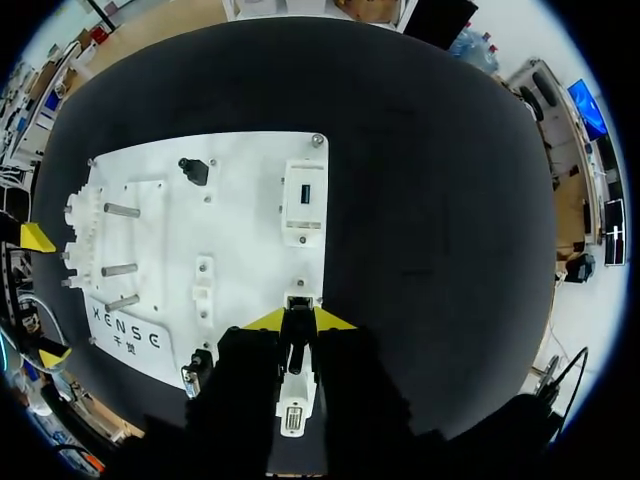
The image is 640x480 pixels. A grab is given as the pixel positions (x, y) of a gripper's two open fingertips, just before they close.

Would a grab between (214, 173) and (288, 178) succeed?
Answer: No

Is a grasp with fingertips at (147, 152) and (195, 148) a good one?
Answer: No

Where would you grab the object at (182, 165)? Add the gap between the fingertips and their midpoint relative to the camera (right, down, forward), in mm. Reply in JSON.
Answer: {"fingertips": [[186, 177], [221, 175]], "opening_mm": 31, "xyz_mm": [-79, -43, 140]}

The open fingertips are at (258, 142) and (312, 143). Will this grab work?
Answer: No

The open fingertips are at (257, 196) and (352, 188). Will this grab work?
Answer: Yes

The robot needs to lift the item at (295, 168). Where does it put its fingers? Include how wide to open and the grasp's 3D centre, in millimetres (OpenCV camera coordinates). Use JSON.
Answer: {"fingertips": [[269, 198], [339, 202]], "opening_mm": 51, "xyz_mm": [-3, -24, 151]}

